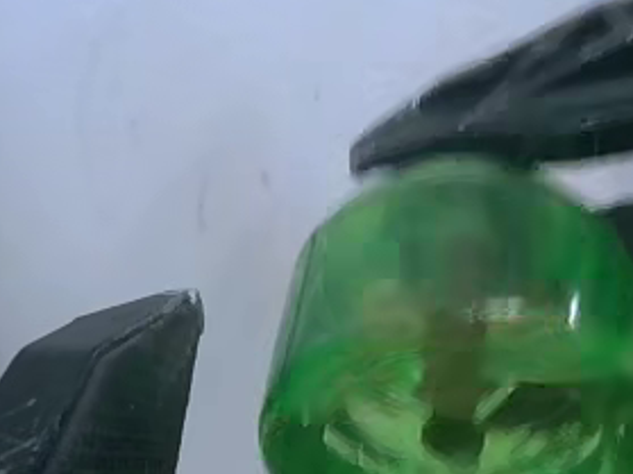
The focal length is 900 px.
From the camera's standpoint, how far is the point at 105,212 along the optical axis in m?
0.23

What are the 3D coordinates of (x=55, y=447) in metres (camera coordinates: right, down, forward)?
(-0.019, 0.015, 0.068)

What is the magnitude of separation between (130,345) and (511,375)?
46mm

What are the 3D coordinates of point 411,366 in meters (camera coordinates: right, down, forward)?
(0.011, 0.015, 0.106)

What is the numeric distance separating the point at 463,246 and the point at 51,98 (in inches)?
5.27

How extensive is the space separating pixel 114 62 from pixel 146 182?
1.26 inches

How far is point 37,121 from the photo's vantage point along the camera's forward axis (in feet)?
0.69

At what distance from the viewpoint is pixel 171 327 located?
0.309ft

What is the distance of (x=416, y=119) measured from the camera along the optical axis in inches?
4.85

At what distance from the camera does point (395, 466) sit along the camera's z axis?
11.7 centimetres

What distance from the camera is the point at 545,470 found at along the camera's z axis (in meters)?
0.11

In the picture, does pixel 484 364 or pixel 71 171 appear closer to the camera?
pixel 484 364

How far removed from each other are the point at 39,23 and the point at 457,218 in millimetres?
133

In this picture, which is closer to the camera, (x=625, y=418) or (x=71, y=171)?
(x=625, y=418)

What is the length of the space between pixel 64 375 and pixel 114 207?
159 millimetres

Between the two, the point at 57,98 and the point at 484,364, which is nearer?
the point at 484,364

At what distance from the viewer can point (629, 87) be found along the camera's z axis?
114 millimetres

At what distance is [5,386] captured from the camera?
78 millimetres

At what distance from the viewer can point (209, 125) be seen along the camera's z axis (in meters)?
0.26

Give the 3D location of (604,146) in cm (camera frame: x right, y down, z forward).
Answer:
(3.8, -1.2, 11.4)
